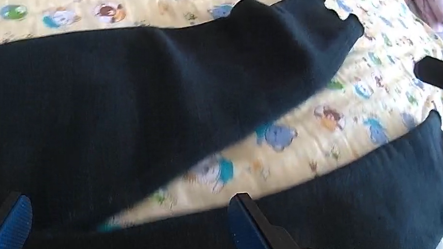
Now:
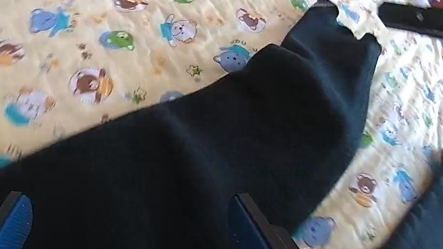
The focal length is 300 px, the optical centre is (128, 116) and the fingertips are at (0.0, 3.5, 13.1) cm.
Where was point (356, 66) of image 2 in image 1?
[335, 32]
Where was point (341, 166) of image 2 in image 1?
[305, 92]
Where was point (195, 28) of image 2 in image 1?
out of view
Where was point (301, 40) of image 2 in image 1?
[285, 9]
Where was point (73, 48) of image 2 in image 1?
out of view
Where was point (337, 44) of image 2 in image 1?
[321, 18]
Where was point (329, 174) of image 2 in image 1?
[292, 94]
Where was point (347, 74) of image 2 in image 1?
[324, 37]
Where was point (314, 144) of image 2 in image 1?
[282, 74]
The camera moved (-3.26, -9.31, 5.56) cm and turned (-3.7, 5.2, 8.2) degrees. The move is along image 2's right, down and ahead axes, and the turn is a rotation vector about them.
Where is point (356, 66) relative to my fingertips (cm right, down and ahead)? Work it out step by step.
In image 1: (335, 32)
Lens distortion: too large to triangulate
Depth by eye ≈ 22.9 cm
Right of the camera ≈ 22.4 cm
Down from the camera ≈ -4.9 cm
Offset = (right, down, depth) - fingertips = (22.4, -4.9, 22.9) - (0.0, 3.5, 13.1) = (22.4, -8.4, 9.8) cm
Between the fingers? no
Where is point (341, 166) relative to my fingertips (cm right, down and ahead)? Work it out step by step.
In image 1: (305, 92)
Lens distortion: too large to triangulate
Depth by eye ≈ 17.9 cm
Right of the camera ≈ 15.7 cm
Down from the camera ≈ 3.7 cm
Offset = (right, down, depth) - fingertips = (15.7, 3.7, 17.9) - (0.0, 3.5, 13.1) = (15.7, 0.2, 4.8) cm
Between the fingers? no
